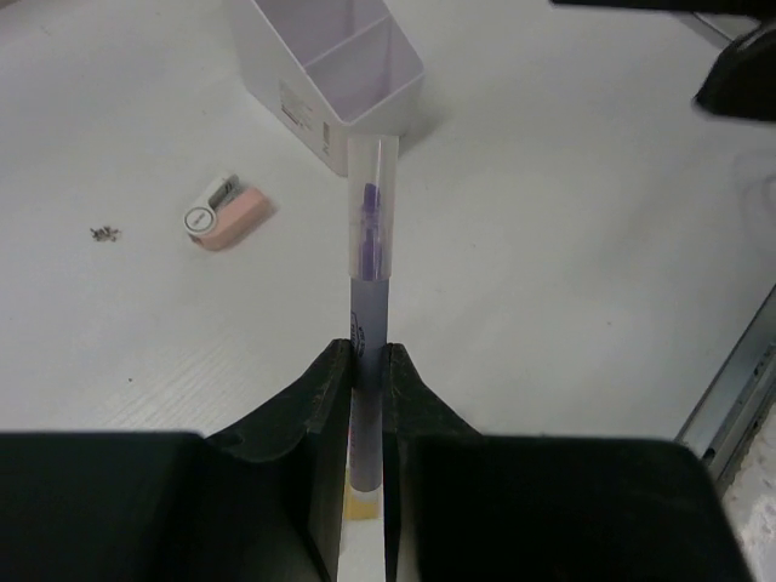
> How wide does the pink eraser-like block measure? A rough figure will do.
3 cm
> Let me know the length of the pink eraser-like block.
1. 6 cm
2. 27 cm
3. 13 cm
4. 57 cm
1
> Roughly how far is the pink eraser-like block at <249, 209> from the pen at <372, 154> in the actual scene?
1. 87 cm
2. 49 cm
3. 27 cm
3
